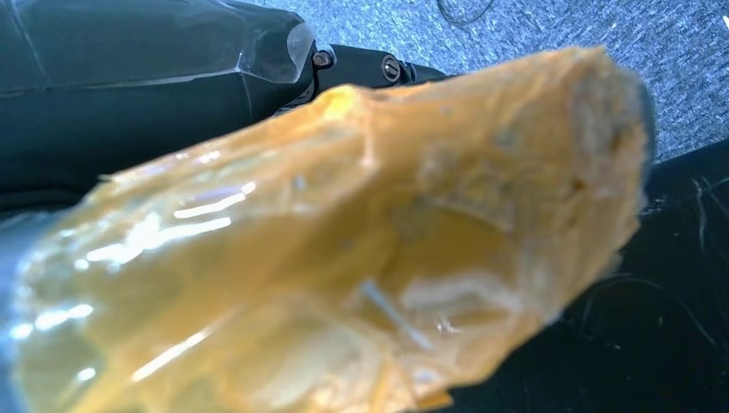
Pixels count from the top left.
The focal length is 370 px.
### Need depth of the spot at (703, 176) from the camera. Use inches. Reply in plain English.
The range from the camera to the spot at (703, 176) is 2.6 inches.

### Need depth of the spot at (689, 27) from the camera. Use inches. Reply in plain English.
The range from the camera to the spot at (689, 27) is 19.0 inches.

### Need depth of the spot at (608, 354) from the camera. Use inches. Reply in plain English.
The range from the camera to the spot at (608, 354) is 2.1 inches.

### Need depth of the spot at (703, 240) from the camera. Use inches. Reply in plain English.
The range from the camera to the spot at (703, 240) is 2.4 inches.

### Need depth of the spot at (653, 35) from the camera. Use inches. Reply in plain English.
The range from the camera to the spot at (653, 35) is 20.2 inches.

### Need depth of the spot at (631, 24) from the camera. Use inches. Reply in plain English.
The range from the camera to the spot at (631, 24) is 20.9 inches.

